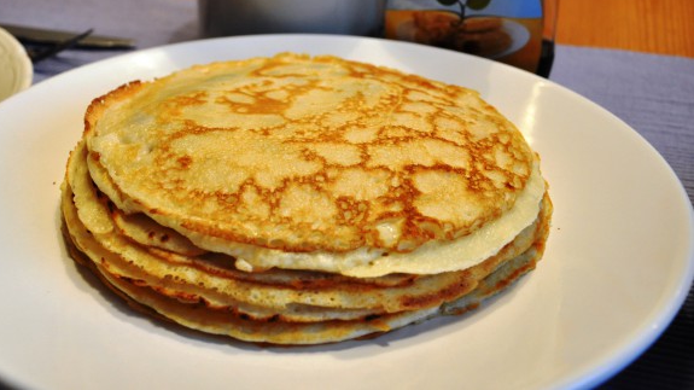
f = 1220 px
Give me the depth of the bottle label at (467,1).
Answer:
Its depth is about 655 mm.
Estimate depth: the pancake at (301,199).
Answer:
Roughly 499 mm.
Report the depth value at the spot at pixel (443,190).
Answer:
Approximately 509 mm.
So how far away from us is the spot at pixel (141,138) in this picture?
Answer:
Its depth is about 539 mm.
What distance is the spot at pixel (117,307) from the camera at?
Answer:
494 mm from the camera.
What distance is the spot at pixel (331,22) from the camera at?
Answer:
It's 689 mm away.
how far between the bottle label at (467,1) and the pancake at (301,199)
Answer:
About 205 mm apart.
